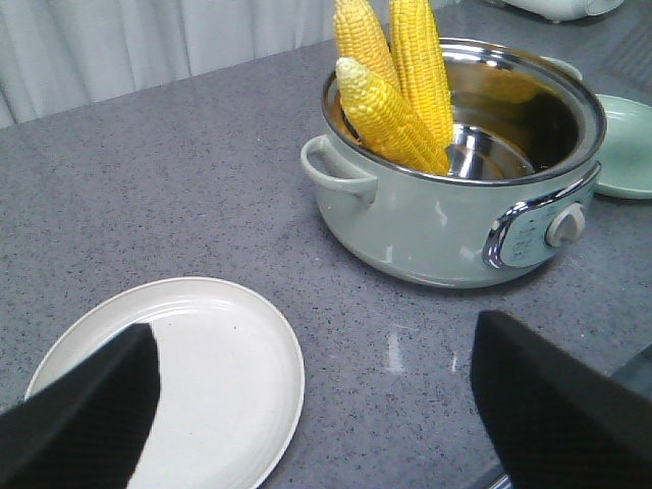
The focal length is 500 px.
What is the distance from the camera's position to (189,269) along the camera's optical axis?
1.568 feet

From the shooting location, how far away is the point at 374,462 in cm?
35.1

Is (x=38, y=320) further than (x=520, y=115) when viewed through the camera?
No

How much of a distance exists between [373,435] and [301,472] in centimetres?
5.8

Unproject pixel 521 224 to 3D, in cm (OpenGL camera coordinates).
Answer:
(15.1, -0.2, -37.5)

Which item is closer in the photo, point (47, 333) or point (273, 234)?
point (47, 333)

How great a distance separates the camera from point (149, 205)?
54.6 cm

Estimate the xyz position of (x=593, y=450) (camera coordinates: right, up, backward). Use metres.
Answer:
(0.040, -0.033, -0.073)

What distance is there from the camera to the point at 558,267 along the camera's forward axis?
0.48 m

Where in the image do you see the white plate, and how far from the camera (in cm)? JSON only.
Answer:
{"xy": [205, 378], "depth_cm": 38.7}

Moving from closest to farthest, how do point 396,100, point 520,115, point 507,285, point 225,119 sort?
point 396,100 < point 507,285 < point 520,115 < point 225,119

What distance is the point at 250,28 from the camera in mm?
763

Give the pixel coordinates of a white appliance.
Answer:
[555, 9]

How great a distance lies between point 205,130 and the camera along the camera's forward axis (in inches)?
25.64

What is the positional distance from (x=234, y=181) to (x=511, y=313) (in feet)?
1.06

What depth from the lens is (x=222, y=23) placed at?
2.400ft

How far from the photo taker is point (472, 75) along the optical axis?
1.723 feet

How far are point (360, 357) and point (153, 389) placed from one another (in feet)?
1.02

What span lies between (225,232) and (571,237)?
315 millimetres
